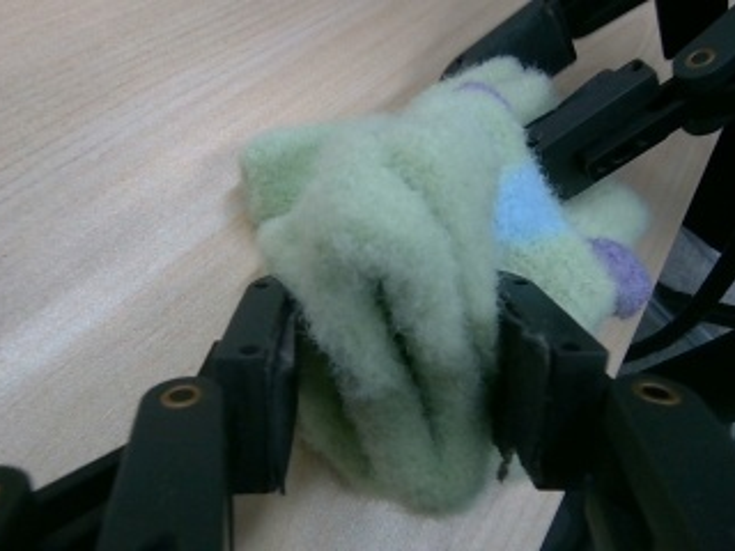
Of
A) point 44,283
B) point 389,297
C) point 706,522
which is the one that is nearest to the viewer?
point 706,522

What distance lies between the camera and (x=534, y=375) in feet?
0.235

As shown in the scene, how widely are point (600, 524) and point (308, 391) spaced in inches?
1.92

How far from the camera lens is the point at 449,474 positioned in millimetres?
83

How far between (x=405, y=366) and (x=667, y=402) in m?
0.036

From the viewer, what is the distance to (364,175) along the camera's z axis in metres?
0.075

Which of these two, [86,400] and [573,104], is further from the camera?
[573,104]

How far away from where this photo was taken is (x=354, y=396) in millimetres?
81

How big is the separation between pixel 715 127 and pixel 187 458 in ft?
0.434

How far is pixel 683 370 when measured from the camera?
1.212 feet

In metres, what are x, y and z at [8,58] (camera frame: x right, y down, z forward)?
(-0.081, -0.049, 0.108)

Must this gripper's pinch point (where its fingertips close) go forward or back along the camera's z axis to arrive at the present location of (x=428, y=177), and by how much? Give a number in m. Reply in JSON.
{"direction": "back", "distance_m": 0.030}

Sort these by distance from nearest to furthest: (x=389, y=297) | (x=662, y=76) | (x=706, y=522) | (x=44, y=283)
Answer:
1. (x=706, y=522)
2. (x=389, y=297)
3. (x=44, y=283)
4. (x=662, y=76)

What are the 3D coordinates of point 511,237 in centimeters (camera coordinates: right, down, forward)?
(2.9, -0.8, 10.1)

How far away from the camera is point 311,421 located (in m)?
0.090

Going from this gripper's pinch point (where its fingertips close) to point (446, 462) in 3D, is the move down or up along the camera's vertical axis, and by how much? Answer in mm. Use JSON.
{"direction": "down", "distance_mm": 24}

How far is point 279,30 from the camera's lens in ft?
0.480

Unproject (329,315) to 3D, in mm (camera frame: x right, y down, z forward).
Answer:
(-6, 6, 79)

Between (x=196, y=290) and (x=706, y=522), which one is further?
(x=196, y=290)

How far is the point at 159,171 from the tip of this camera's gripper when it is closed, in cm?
6.2

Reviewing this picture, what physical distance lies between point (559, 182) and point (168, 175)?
0.095m

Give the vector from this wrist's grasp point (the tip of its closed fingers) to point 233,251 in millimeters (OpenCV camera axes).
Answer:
(-36, -13, 2)

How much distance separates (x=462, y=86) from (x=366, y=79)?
1.72 inches

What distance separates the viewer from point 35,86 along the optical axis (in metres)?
0.109

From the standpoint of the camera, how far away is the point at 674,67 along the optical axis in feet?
0.362

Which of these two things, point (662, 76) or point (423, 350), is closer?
point (423, 350)

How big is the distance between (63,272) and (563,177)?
0.116m
